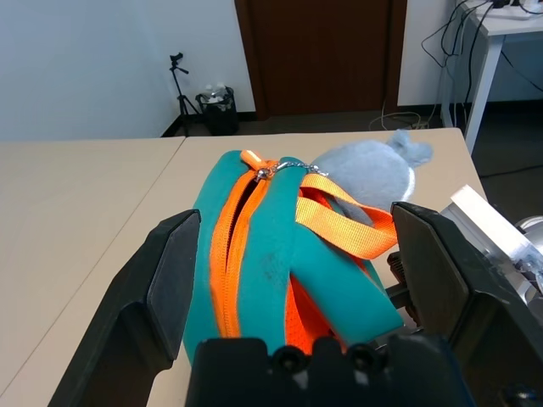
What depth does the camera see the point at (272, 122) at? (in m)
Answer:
around 2.421 meters
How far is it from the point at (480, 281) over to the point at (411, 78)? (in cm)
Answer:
around 227.5 centimeters
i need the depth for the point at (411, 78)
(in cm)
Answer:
around 205.1 centimeters
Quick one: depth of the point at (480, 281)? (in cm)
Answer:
around 7.6 centimeters
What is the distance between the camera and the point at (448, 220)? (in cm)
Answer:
around 9.7 centimeters
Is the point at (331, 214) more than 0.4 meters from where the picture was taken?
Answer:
no
